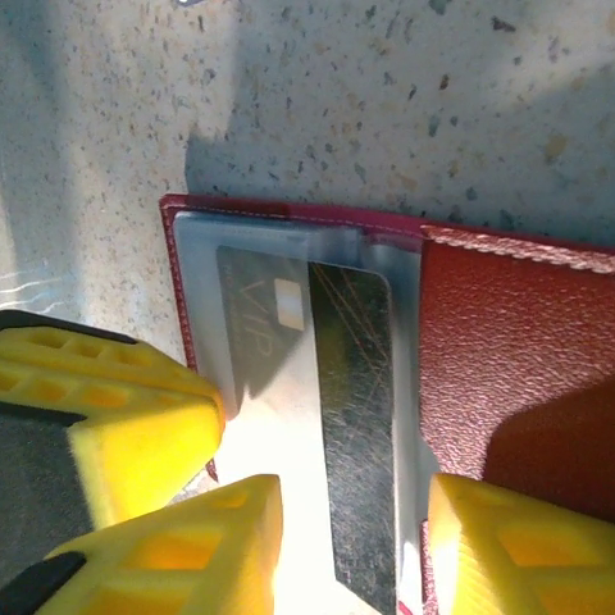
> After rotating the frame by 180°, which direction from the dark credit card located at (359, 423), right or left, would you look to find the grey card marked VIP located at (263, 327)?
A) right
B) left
A
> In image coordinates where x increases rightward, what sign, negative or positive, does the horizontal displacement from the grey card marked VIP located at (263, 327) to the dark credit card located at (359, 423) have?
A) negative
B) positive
B
